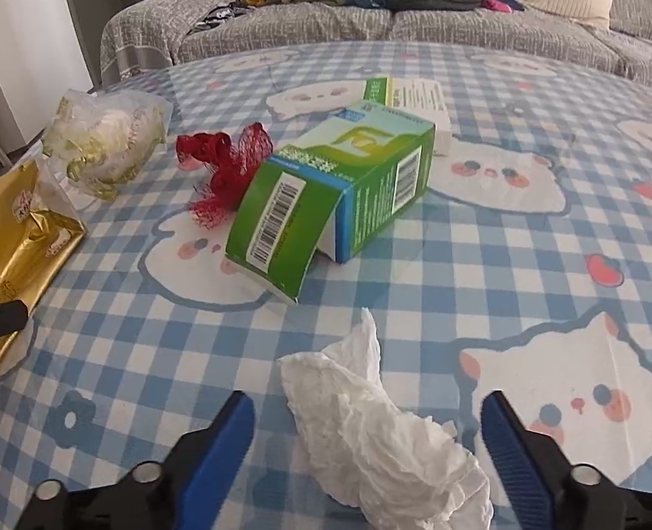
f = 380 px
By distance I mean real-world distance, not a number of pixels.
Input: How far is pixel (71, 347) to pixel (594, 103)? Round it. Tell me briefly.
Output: About 50 centimetres apart.
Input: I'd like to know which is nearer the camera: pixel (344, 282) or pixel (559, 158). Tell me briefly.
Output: Should be pixel (344, 282).
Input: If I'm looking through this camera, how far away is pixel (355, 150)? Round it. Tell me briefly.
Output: 16 centimetres from the camera.
